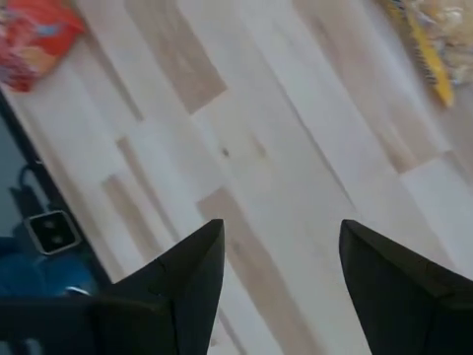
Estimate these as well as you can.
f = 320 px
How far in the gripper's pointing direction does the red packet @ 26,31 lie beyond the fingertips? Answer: I'd say 23.8 cm.
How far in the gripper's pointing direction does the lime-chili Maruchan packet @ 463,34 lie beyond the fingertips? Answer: I'd say 13.5 cm.
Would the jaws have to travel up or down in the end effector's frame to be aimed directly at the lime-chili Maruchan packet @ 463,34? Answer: It's up in the gripper's frame.
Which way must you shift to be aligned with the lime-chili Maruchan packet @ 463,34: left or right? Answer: It's right for the lime-chili Maruchan packet @ 463,34.
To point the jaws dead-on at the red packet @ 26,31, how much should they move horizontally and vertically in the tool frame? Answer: Go 23.2 cm left and 8.4 cm up.
